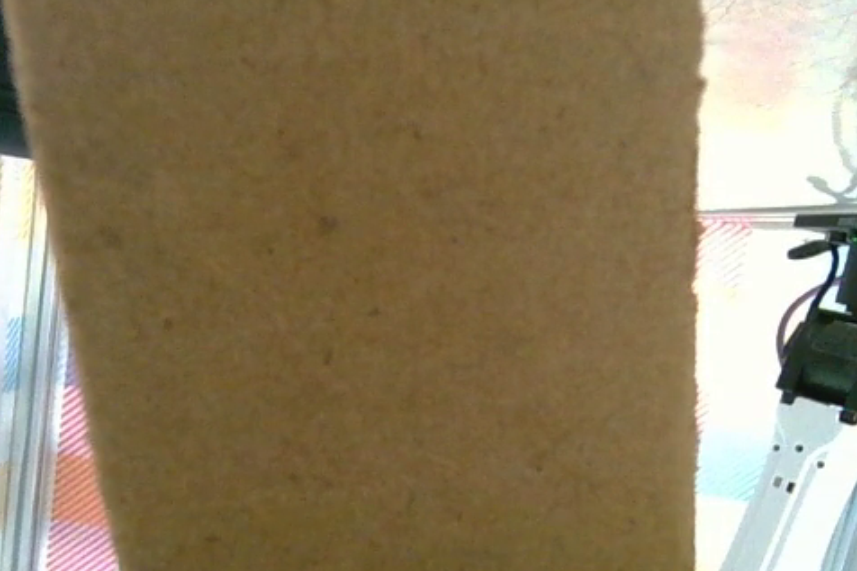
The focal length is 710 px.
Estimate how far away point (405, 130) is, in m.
0.051
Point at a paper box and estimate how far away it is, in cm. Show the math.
Pixel: (366, 314)
Edges: (71, 331), (694, 331)
Size in the image = 694 - 71 = 623 px
True size: about 4.8 cm
Distance from the camera = focal length * true size / size in the image = 710 * 4.8 / 623 = 5.5 cm
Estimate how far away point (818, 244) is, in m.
0.590
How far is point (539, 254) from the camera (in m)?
0.054
